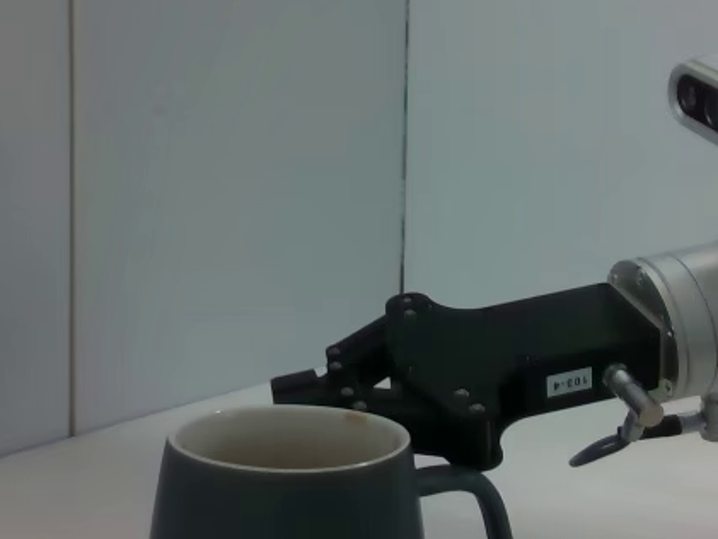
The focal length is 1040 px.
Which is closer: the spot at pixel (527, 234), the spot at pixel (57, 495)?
The spot at pixel (57, 495).
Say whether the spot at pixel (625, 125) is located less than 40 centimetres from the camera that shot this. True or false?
False.
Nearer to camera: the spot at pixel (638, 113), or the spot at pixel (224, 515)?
The spot at pixel (224, 515).
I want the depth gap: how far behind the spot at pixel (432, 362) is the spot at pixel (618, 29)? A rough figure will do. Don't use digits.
Forty-four centimetres.
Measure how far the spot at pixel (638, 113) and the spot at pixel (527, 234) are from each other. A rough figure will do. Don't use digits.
Fourteen centimetres.
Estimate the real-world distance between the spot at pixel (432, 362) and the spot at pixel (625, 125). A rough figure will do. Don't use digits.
Fifty-one centimetres.
